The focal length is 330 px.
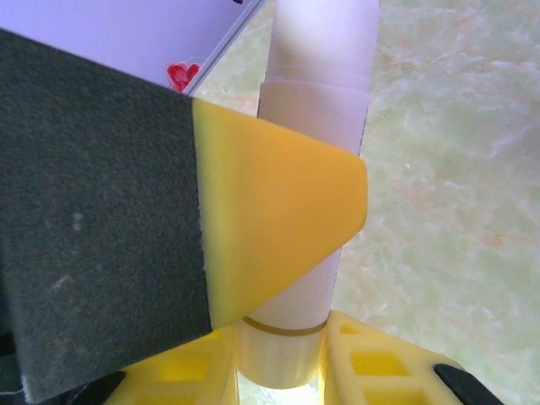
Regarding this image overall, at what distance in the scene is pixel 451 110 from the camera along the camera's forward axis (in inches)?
12.42

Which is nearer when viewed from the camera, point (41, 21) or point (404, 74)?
point (404, 74)

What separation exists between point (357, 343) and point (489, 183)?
0.897ft

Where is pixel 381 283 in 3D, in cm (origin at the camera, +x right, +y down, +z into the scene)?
(10.0, 7.3, 30.1)

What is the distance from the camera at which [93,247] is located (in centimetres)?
4.4

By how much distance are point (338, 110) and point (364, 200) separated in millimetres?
19

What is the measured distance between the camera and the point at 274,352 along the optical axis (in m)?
0.077

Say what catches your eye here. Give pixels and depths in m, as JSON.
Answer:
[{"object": "stick", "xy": [312, 110], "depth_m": 0.067}]

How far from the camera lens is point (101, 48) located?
48.8 cm

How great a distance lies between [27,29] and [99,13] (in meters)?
0.093

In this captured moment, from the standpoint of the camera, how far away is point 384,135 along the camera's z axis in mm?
342

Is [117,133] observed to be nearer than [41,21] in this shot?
Yes

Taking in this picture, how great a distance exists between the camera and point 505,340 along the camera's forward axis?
0.807ft

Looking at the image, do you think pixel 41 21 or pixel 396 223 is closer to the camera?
pixel 396 223

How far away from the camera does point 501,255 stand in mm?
263

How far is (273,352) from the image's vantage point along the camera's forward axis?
0.077 m

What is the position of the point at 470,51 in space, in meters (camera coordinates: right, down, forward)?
(0.197, -0.152, 0.324)
